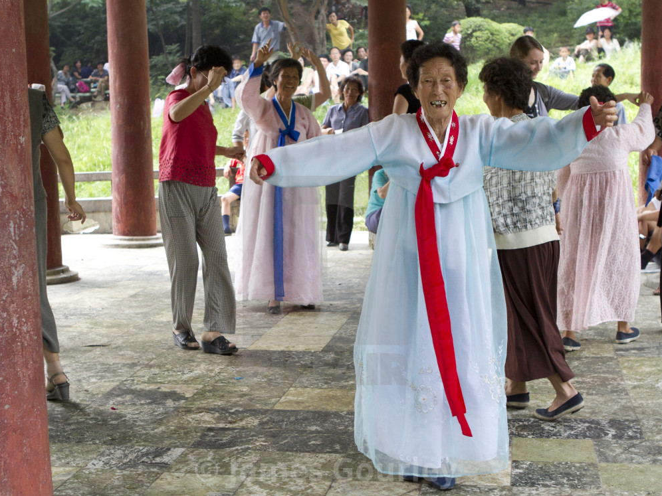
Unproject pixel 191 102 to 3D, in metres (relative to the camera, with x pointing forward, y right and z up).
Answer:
(4.81, -0.84, 0.88)

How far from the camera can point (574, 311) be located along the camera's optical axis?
16.7ft

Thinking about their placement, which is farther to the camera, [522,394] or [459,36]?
[459,36]

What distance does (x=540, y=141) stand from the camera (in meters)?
3.06

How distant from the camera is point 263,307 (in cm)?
652

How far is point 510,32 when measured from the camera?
2246 centimetres

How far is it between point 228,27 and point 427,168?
18.6 m

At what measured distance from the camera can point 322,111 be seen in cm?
1758

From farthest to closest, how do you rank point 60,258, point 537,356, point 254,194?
point 60,258, point 254,194, point 537,356

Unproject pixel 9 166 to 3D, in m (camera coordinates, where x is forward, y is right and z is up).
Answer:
(2.27, -0.92, 0.23)

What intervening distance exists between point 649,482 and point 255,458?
1.55 meters

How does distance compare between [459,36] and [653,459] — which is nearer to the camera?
[653,459]

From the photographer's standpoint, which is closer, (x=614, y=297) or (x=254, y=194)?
(x=614, y=297)

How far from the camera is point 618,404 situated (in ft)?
12.9

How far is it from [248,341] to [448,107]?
2819 mm

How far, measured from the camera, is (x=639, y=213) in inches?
294

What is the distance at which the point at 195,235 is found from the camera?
5123 mm

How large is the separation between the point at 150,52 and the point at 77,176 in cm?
1000

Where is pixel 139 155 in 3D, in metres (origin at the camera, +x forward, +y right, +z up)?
(9.56, -2.30, 1.12)

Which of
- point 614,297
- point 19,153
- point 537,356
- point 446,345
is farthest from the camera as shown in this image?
point 614,297

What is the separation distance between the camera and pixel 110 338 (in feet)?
18.1

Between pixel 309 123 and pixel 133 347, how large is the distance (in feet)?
7.11

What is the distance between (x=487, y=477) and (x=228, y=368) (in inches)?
79.7
